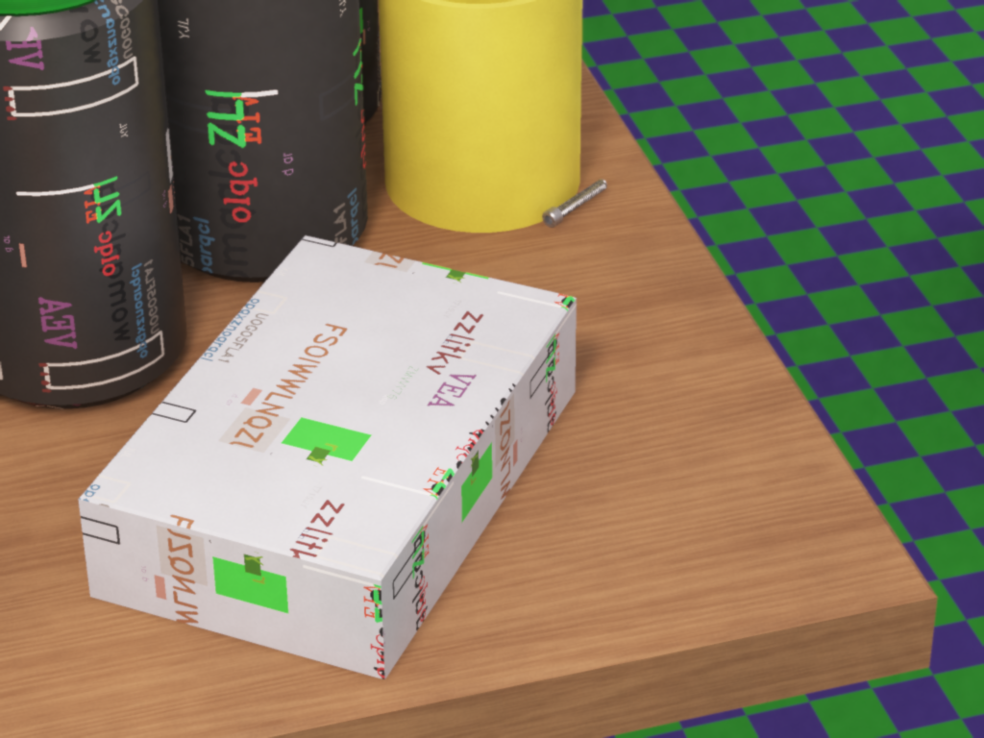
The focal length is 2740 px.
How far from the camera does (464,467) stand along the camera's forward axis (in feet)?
2.466

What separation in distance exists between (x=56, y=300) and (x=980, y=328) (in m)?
1.774

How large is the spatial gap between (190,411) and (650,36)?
7.209 ft

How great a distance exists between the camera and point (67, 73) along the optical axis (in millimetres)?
757

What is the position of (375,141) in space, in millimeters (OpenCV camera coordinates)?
(-41, -79, 954)

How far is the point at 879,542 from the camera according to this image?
0.775 metres

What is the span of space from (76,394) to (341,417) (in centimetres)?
9.9

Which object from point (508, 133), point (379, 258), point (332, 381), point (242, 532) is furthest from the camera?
point (508, 133)

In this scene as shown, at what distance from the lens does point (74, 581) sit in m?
0.764

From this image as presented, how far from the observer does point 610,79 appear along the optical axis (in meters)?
2.847

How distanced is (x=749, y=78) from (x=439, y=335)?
6.858 feet

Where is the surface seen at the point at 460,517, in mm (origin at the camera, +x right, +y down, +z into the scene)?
(-9, 41, 758)

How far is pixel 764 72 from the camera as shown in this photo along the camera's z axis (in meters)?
2.856

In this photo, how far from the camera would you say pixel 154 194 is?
0.800 metres

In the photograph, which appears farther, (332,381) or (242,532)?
(332,381)

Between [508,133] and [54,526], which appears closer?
[54,526]

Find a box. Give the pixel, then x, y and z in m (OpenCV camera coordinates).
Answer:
(332, 455), at (-0.044, 0.024, 0.751)

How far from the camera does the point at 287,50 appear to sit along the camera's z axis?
83.1cm
